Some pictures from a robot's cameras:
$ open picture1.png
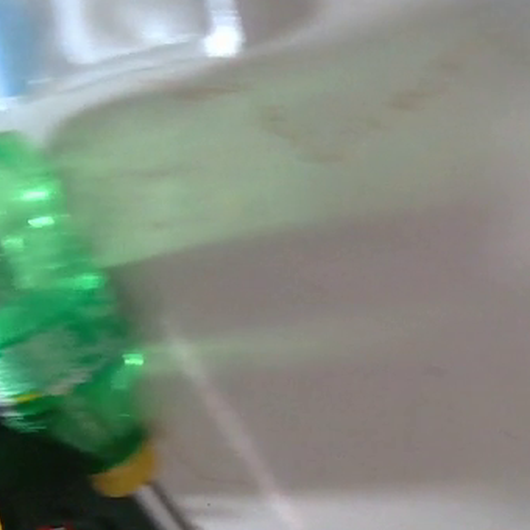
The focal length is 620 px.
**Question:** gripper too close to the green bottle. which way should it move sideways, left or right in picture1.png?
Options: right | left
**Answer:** right

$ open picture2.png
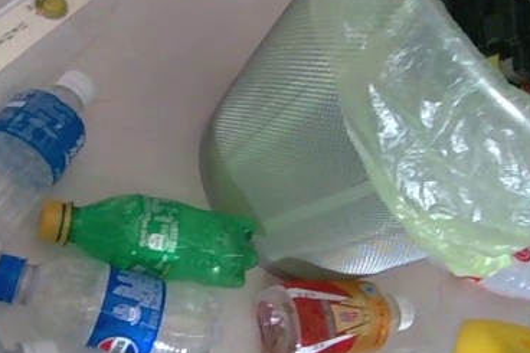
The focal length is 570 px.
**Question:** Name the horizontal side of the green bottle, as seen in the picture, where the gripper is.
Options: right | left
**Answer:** right

